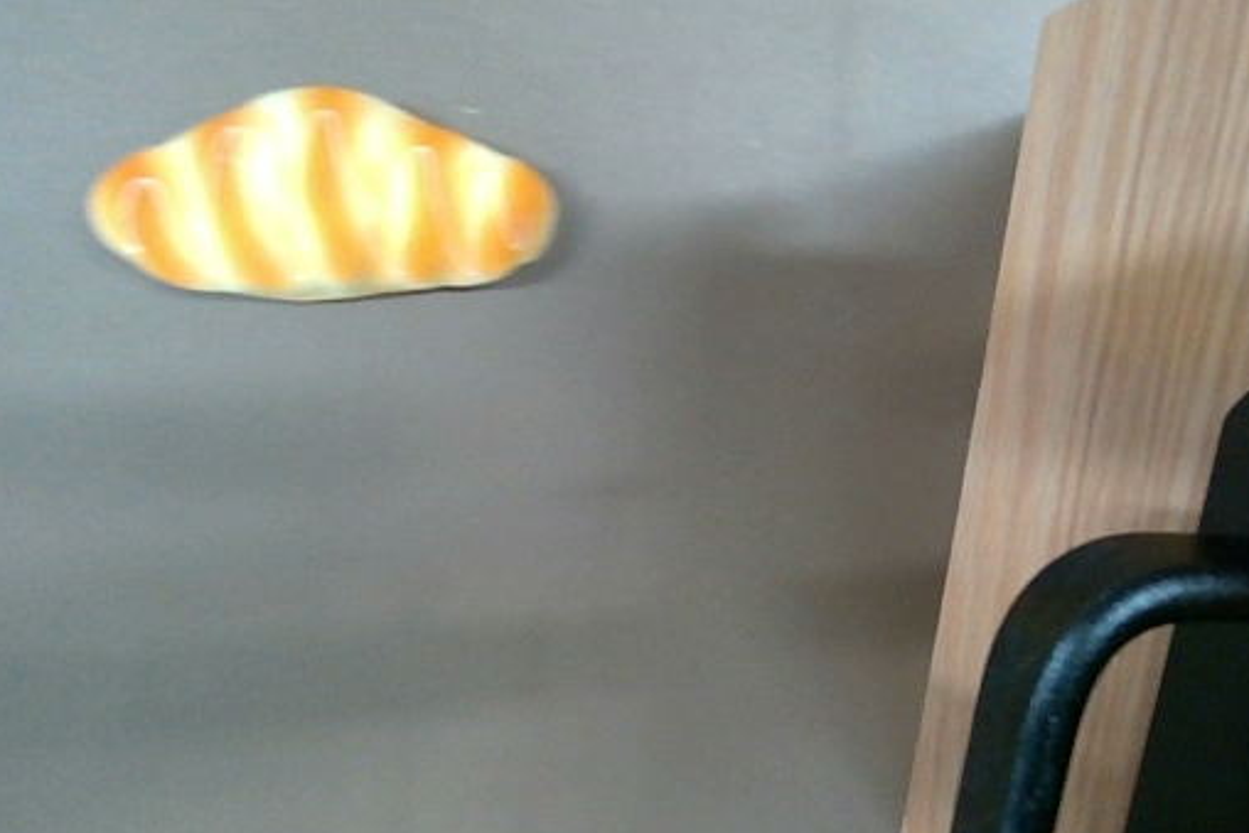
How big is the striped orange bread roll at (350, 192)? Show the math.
Real size: about 13.5 cm
Endpoints: (89, 192), (551, 192)
Size in pixels = 551 - 89 = 462 px
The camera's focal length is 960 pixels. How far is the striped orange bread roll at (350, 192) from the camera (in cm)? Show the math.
Depth = focal length * real size / size in pixels = 960 * 13.5 / 462 = 28.1 cm
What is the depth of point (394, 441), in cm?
34.0
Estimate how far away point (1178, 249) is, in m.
0.160
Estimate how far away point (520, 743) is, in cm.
38.0
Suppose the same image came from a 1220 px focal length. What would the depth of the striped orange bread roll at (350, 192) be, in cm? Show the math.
Depth = focal length * real size / size in pixels = 1220 * 13.5 / 462 = 35.6 cm
